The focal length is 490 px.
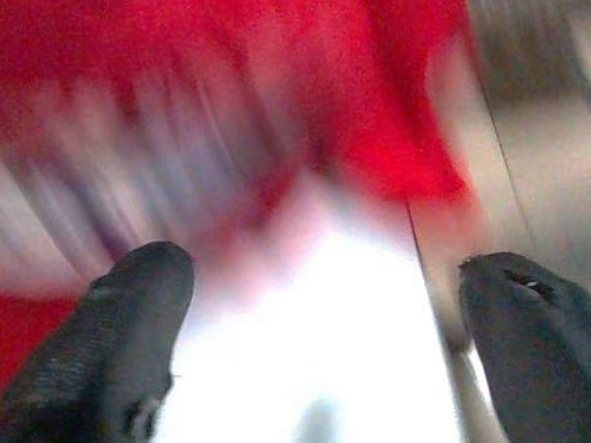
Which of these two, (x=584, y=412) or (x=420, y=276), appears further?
(x=420, y=276)

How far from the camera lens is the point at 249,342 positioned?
9.10 inches

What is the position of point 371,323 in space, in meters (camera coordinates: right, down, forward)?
(0.036, 0.048, 0.229)

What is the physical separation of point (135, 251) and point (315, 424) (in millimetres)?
144

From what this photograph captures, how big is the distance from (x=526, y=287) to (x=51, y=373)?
0.234 ft

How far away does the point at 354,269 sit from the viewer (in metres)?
0.247

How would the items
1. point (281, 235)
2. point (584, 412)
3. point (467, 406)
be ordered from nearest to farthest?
point (584, 412) < point (467, 406) < point (281, 235)

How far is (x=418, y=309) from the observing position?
0.756 feet

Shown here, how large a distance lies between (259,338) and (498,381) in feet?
0.518

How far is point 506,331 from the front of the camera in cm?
8.1

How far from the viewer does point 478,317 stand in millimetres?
93

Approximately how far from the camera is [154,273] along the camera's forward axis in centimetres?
8.3

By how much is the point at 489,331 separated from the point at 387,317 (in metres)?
0.144

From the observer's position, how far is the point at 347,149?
0.279 meters

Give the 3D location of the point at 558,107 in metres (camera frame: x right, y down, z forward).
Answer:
(0.453, -0.196, 0.841)

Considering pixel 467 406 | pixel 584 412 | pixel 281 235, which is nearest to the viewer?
pixel 584 412

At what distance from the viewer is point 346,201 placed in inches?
10.58

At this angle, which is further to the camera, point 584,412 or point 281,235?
point 281,235

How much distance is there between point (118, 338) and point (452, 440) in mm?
175

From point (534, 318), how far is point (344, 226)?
0.190 meters

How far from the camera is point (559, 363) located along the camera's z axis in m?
0.067

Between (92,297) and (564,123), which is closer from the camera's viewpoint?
(92,297)

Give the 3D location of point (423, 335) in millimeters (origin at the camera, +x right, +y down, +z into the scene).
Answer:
(59, 52, 222)
